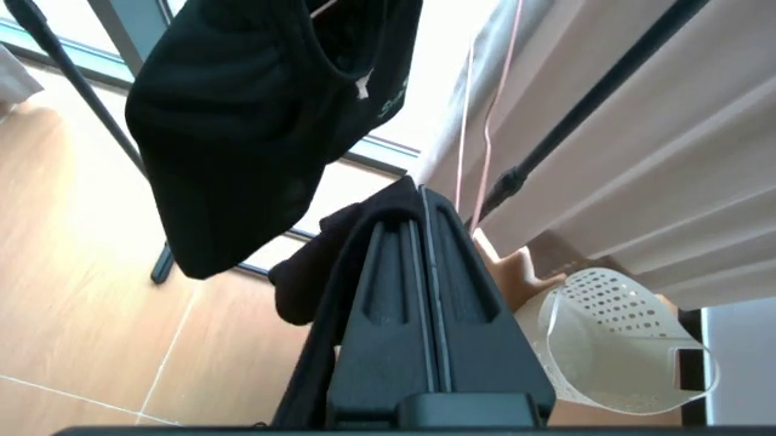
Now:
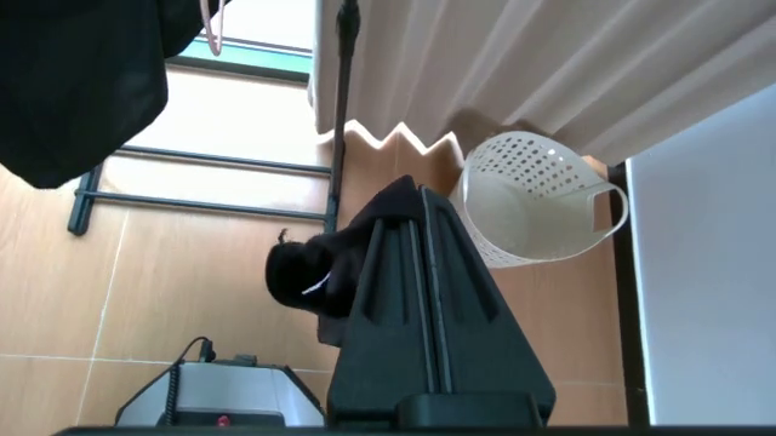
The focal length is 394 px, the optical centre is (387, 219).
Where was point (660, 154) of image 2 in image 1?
[745, 313]
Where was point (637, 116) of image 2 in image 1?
[727, 274]
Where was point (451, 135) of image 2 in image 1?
[525, 248]
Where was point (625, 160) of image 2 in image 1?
[701, 308]
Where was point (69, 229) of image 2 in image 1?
[152, 276]
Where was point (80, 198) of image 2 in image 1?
[169, 248]
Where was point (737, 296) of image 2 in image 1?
out of view
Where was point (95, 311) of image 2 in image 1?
[154, 363]
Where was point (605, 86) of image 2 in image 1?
[707, 248]
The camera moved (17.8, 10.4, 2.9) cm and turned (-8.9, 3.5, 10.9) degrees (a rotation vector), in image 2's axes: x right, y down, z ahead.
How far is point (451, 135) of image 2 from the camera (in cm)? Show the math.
Match in image 1: (525, 248)
Lens distortion: small
With the camera's turn undone = (525, 248) rotated by (8.9, -3.5, -10.9) degrees = (496, 163)
Disparity in x = 496 − 451 = 45 px
Pixels from centre = 496 − 387 = 109 px
Depth = (focal length × move right − pixels from centre × move ahead) ÷ disparity = (394 × 17.8 − 109 × 2.9) ÷ 45 = (7013.2 − 316.1) ÷ 45 = 6697.1 ÷ 45 = 148.8 cm
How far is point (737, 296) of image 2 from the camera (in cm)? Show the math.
Match in image 1: out of view, so can't triangulate
Depth by eye ≈ 103.3 cm
